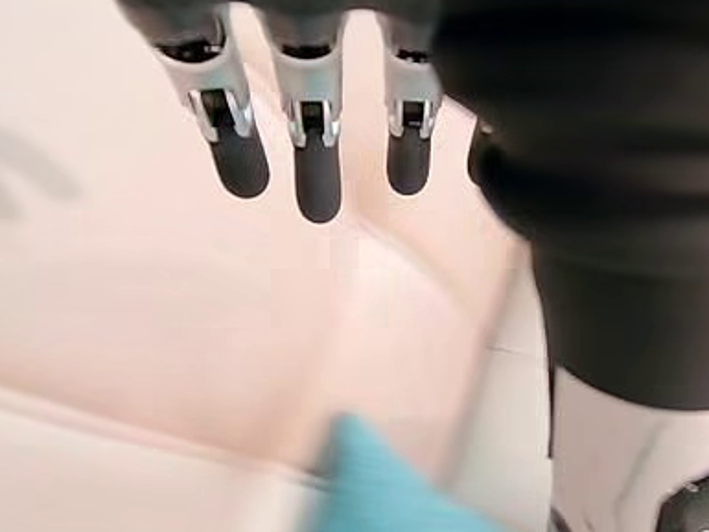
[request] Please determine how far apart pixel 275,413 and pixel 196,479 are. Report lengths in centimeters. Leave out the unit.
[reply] 6.1
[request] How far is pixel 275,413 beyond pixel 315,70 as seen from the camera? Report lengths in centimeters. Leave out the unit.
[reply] 20.8
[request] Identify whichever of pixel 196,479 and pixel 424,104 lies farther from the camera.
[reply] pixel 196,479
